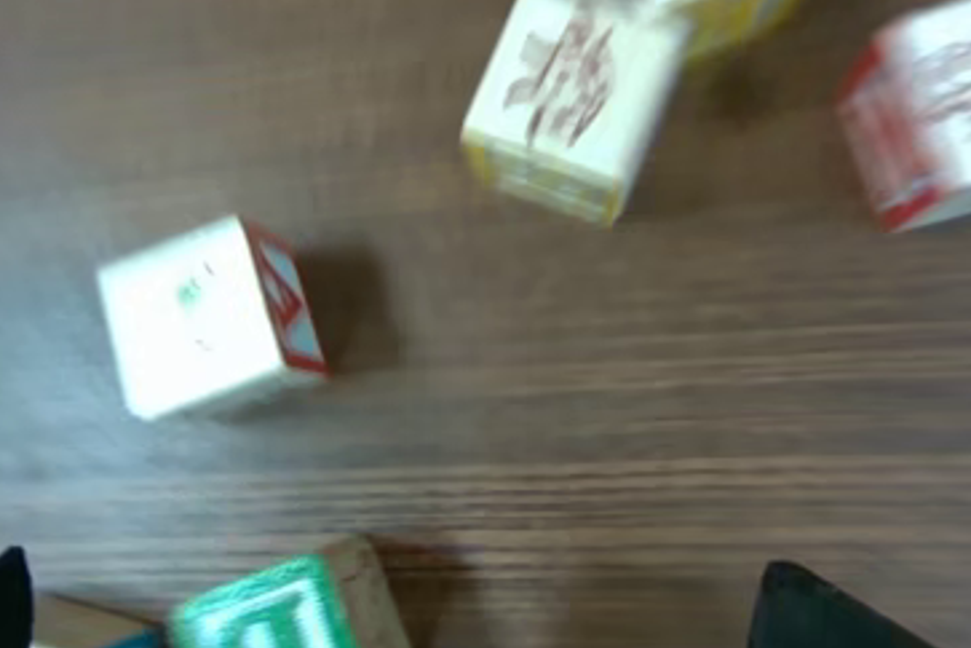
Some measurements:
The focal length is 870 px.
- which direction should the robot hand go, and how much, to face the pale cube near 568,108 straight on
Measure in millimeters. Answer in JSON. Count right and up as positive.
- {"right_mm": 30, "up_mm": 37}
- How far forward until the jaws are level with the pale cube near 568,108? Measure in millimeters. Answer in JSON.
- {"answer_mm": 77}
